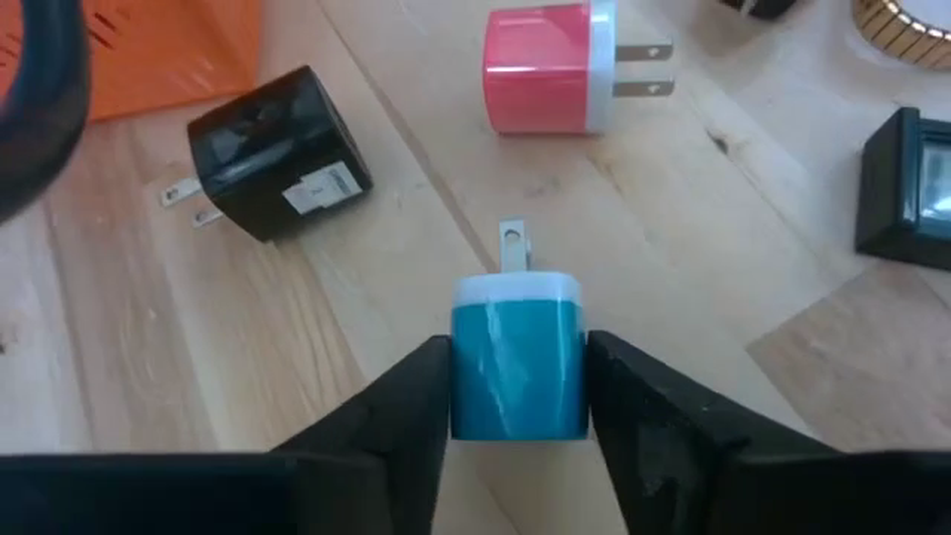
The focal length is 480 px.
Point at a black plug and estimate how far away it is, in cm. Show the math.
Position in the image: (275, 149)
Opposite edges: (224, 105), (288, 232)
Size in pixels = sqrt((288 - 224)^2 + (232 - 105)^2) = 142 px
Actual size ≈ 3.7 cm
Distance = focal length * actual size / size in pixels = 480 * 3.7 / 142 = 12.5 cm
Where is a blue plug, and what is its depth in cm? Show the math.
Position in the image: (517, 364)
Opposite edges: (452, 329), (583, 329)
Size in pixels = 583 - 452 = 131 px
Actual size ≈ 2.7 cm
Distance = focal length * actual size / size in pixels = 480 * 2.7 / 131 = 9.9 cm
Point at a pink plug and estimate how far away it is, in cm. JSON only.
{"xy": [549, 70], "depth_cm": 12.5}
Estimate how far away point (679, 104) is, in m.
0.145
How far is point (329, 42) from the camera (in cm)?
17.7
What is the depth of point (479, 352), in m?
0.098
